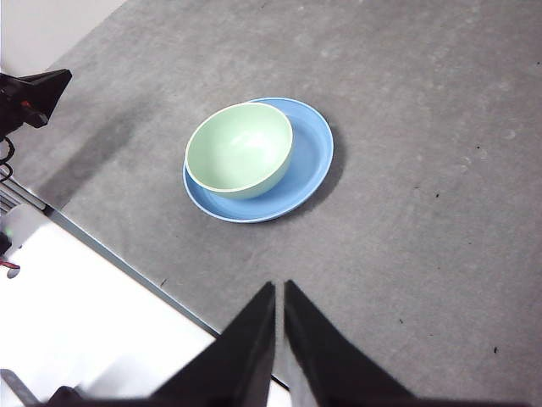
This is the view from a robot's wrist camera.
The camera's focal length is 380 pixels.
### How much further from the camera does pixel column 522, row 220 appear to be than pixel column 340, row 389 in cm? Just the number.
32.4

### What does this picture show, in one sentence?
It shows a light green bowl on a blue plate on a grey tabletop, seen from above with dark gripper fingers at the bottom edge.

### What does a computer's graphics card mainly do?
It renders images for the display.

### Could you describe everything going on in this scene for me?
A pale green bowl sits tilted on a blue plate, which rests on a grey surface with a few dark specks. Dark gripper fingers reach in from the bottom edge, and a black mechanical part with some wiring shows at the left. Beyond the edge of the surface, a bright white area is visible.

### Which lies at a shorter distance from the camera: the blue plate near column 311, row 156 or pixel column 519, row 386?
pixel column 519, row 386

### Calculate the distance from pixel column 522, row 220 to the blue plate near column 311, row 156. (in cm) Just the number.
24.0

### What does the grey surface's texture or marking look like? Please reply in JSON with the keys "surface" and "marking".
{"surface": "grey tabletop", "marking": "mottled with scattered dark specks"}

